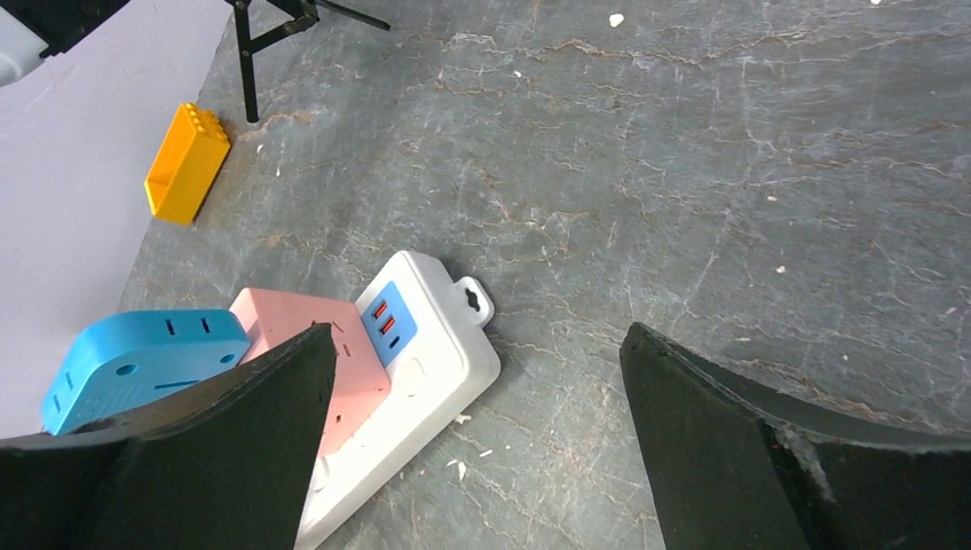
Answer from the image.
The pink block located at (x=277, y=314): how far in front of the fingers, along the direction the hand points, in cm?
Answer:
Close to 4.4 centimeters.
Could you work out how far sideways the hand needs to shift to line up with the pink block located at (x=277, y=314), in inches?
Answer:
About 3.5 inches to the left.
